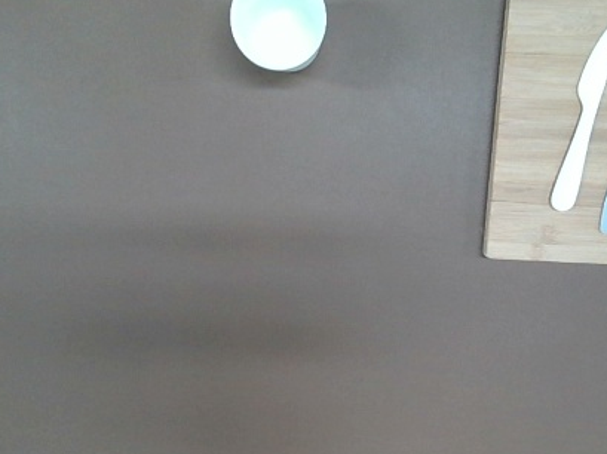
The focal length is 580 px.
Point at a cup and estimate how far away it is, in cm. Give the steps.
Pixel: (278, 8)
Opposite edges: (230, 19), (325, 19)
Span in the image = 325 - 230 = 95 px
Real span ~ 7.6 cm
Depth = focal length * real span / span in the image = 580 * 7.6 / 95 = 46.4 cm
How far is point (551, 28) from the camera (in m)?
0.504
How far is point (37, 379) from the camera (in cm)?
61.4
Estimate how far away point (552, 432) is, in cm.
60.1
